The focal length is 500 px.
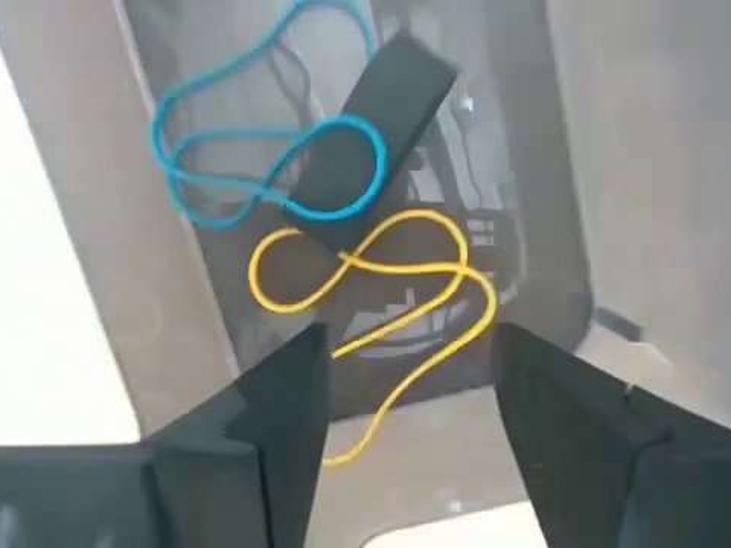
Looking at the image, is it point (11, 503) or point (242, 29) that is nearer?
point (11, 503)

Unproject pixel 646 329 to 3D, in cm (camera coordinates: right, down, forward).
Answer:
(9.3, 1.9, 16.6)

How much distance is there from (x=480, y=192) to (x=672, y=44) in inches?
2.75

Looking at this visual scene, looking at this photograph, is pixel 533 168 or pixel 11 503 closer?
pixel 11 503

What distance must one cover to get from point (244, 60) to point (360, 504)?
15.3 cm

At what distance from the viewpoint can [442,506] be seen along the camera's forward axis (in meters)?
0.179

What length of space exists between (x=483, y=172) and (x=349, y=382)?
0.080m

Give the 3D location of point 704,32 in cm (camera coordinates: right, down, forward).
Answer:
(9.9, -7.1, 14.6)

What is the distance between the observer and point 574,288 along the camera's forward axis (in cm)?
16.0

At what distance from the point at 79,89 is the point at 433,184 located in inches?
4.36

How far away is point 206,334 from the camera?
0.535 feet

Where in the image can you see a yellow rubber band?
(398, 270)

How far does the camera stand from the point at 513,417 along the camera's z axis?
3.66 inches

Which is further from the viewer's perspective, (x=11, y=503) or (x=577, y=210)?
(x=577, y=210)

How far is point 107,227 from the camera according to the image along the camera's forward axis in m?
0.155

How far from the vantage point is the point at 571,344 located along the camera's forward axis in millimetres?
164

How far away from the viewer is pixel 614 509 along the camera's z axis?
64 millimetres

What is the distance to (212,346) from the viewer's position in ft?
0.538
